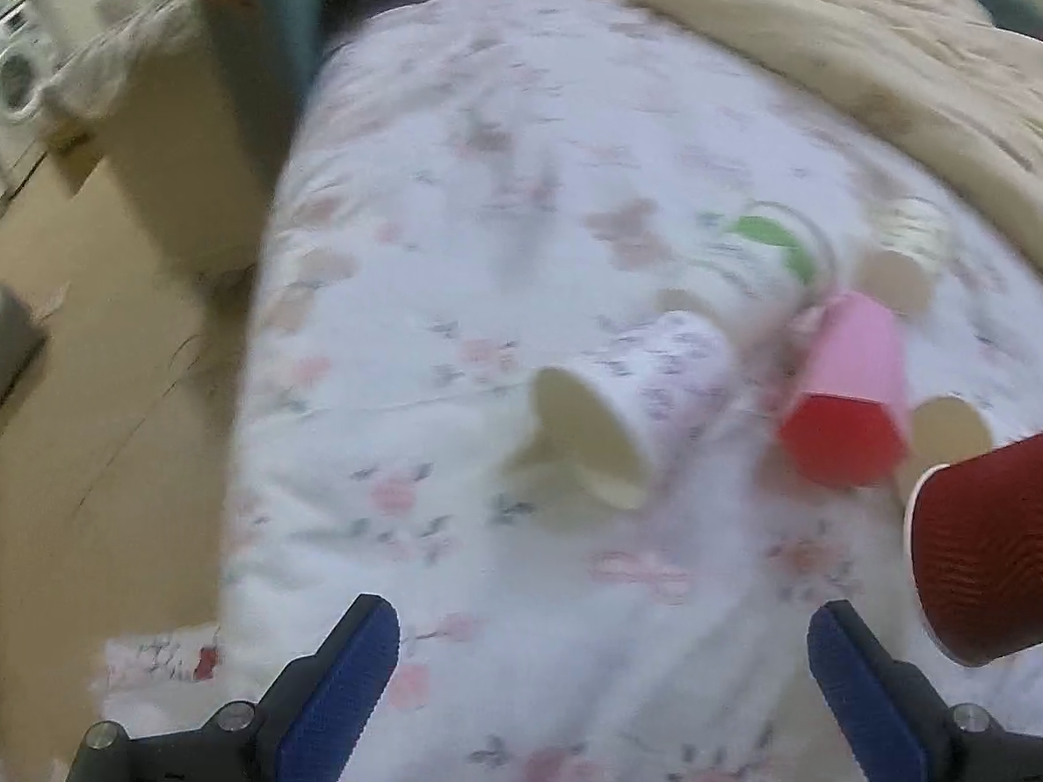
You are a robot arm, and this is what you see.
Operator: Could you estimate how far the red ribbed paper cup located at (x=1016, y=564) is from the camera?
(A) 46.5 cm
(B) 13.1 cm
(C) 24.7 cm
Robot: (B) 13.1 cm
Operator: I need the length of the white patterned cup located at (x=625, y=409).
(A) 14.1 cm
(B) 8.9 cm
Robot: (B) 8.9 cm
Operator: Before I do anything, I need to know how wide the white patterned cup located at (x=625, y=409) is.
(A) 2.9 cm
(B) 5.3 cm
Robot: (B) 5.3 cm
Operator: Guess how far the white patterned cup located at (x=625, y=409) is from the lens.
(A) 19.4 cm
(B) 9.1 cm
(C) 87.1 cm
(D) 41.1 cm
Robot: (A) 19.4 cm
